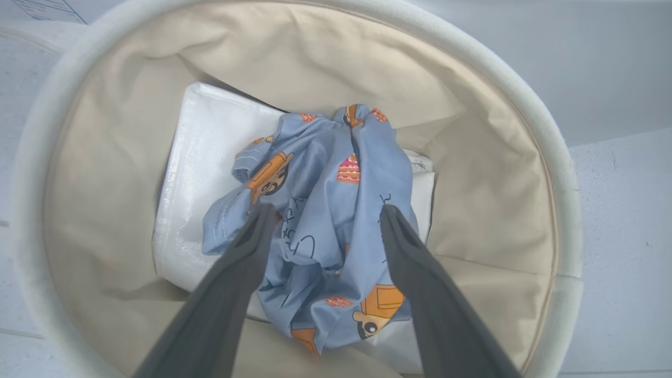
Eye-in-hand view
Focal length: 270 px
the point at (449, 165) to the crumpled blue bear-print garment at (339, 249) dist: 155 mm
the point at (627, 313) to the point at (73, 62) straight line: 856 mm
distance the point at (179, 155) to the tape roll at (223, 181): Not visible
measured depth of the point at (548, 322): 174 mm
